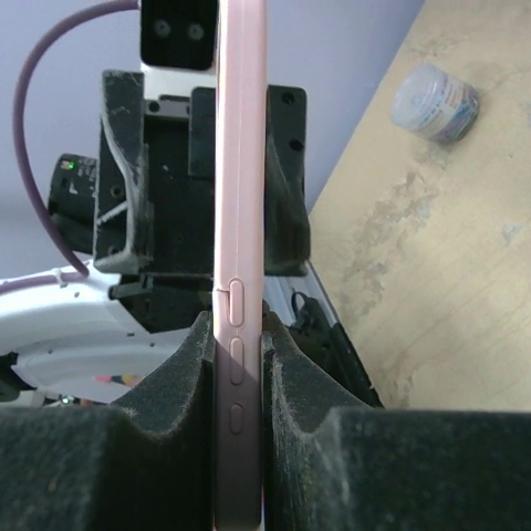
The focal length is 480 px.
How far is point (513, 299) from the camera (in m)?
0.330
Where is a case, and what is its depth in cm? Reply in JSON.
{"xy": [240, 222], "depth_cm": 11.5}
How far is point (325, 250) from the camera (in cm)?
61.9
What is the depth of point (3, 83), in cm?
59.4
